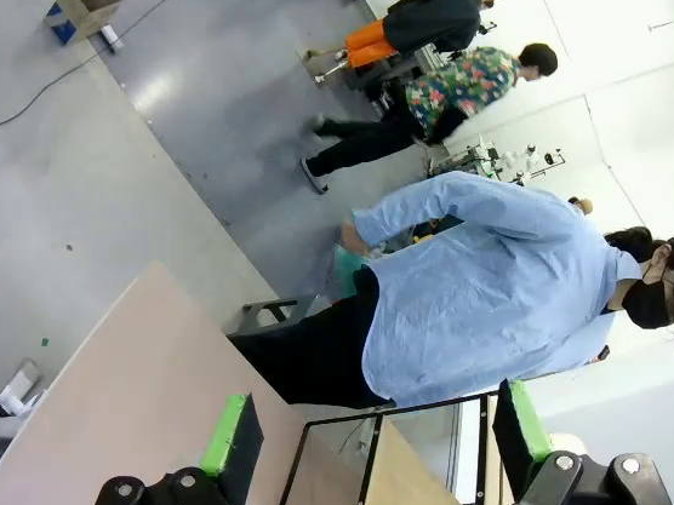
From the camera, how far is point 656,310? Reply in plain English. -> Depth: 0.73 m.
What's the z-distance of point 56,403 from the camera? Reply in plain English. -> Depth: 0.40 m.
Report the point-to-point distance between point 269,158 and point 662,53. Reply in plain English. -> roughly 5.59 m
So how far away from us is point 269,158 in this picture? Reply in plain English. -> 2.54 m, roughly.
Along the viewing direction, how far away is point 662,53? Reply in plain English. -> Around 4.35 m.
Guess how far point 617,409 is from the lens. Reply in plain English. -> The camera is 1.78 m from point 617,409.
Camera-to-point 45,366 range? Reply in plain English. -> Estimated at 1.09 m.
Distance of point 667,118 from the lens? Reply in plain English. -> Close to 4.80 m.
